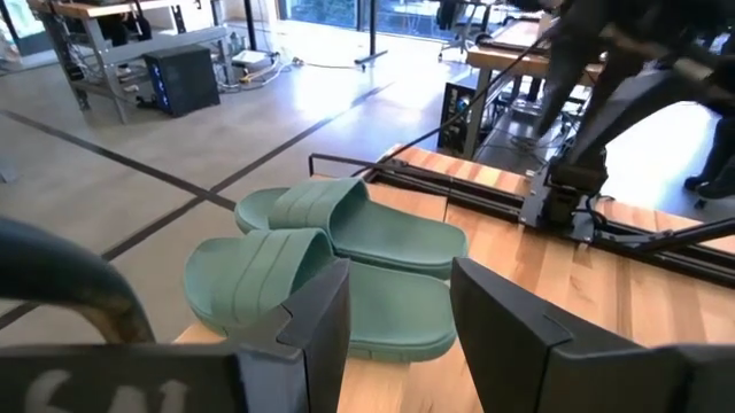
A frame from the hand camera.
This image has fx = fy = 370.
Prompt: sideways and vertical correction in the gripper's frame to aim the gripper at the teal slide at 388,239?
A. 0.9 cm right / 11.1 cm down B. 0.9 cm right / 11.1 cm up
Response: A

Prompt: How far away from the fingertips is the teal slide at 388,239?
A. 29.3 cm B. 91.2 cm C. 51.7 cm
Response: A

